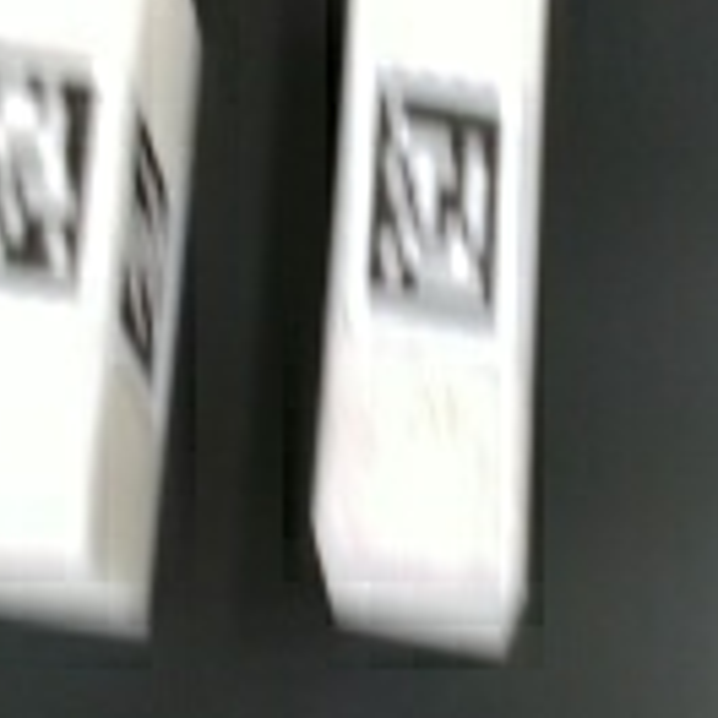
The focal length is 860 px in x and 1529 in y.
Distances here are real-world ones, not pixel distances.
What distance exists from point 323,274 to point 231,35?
0.03 metres

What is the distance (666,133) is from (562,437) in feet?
0.13

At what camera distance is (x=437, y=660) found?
146 millimetres

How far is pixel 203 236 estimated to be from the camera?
6.22 inches

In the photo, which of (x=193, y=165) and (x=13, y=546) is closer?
(x=13, y=546)

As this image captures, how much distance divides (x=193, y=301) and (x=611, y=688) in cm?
8.3

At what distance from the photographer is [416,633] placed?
0.479 ft

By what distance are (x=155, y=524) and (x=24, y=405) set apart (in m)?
0.03

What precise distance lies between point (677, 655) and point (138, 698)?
9.2cm

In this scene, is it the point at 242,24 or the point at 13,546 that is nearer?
the point at 13,546

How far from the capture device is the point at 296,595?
0.15 metres

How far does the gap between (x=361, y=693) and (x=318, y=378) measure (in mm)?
32

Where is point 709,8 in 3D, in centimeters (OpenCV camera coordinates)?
(6.7, -3.8, 16.0)

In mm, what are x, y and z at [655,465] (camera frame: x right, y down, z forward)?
(52, 11, 149)

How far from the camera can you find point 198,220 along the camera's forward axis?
0.16 metres

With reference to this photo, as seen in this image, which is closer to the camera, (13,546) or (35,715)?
(13,546)

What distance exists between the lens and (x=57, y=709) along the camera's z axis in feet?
0.48

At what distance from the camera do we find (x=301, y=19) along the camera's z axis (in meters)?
0.16

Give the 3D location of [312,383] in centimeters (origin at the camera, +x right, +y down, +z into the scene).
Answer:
(-0.8, 0.2, 15.4)

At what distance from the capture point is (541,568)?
148 mm

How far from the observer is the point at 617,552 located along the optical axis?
147mm
